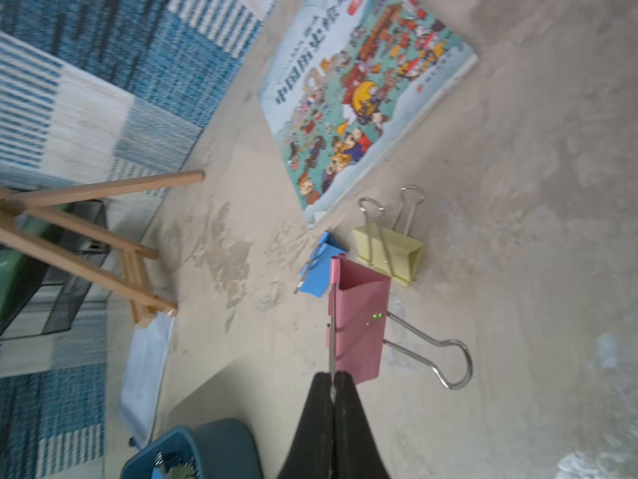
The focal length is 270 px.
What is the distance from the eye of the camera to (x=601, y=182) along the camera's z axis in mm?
139

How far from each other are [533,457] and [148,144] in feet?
2.140

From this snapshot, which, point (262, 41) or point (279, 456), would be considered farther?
point (262, 41)

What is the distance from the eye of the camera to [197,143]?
51.7 cm

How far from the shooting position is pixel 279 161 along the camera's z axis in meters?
0.340

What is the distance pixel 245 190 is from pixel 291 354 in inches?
8.51

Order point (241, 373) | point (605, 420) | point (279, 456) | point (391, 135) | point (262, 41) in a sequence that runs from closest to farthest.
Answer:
point (605, 420) → point (391, 135) → point (279, 456) → point (241, 373) → point (262, 41)

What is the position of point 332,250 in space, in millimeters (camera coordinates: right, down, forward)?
(13, 9, 237)

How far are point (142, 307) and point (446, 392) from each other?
458 mm

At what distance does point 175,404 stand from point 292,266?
324mm

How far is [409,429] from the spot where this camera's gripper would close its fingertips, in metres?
0.137

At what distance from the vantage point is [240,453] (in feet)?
0.910

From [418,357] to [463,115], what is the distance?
0.552 feet

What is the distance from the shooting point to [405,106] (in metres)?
0.217

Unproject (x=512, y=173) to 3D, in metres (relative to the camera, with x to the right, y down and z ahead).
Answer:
(0.125, -0.040, 0.168)

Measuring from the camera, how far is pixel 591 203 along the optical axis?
141 mm

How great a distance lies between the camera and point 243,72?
1.432 ft

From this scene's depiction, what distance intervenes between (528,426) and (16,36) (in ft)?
2.163

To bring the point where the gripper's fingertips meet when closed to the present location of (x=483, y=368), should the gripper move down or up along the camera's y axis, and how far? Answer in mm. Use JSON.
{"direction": "down", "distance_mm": 26}

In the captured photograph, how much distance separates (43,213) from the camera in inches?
15.99

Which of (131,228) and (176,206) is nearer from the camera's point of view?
(176,206)

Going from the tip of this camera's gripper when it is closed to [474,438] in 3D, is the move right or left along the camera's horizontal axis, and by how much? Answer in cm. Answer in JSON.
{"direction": "right", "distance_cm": 9.2}

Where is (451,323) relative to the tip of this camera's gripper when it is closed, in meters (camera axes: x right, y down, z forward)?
(0.086, 0.004, 0.086)

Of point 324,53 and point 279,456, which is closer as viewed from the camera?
point 279,456

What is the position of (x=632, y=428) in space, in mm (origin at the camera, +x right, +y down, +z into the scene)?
(150, 84, 122)

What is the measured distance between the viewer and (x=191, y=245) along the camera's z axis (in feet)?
1.566

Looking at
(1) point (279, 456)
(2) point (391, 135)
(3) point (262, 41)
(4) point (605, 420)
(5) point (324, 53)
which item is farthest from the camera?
(3) point (262, 41)
